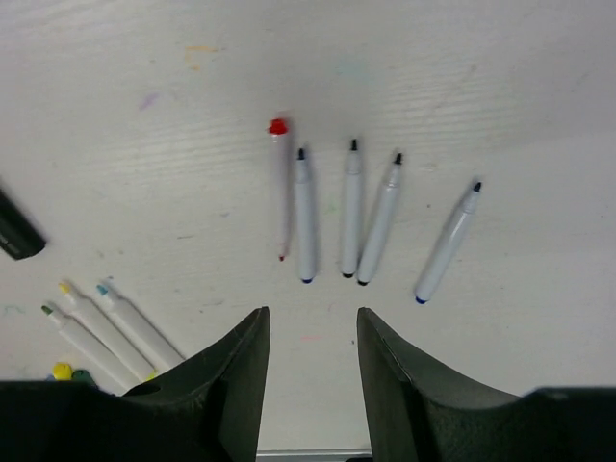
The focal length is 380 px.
the spot at (363, 75) z-depth (inches)	6.8
the spot at (63, 37) depth estimate (inches)	6.7
the spot at (256, 351) depth (inches)	4.5
camera depth of the spot at (289, 20) (inches)	6.3
depth to the spot at (223, 72) (inches)	6.9
3D dist the spot at (294, 318) to the spot at (162, 326) (inches)	4.0
depth reading for the spot at (162, 326) (inches)	11.2
